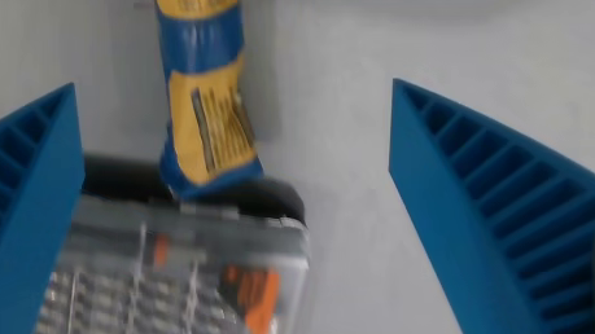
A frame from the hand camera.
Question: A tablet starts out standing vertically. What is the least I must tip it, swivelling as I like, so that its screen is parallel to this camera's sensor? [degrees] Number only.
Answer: 59

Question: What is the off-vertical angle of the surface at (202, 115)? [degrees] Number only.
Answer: 84

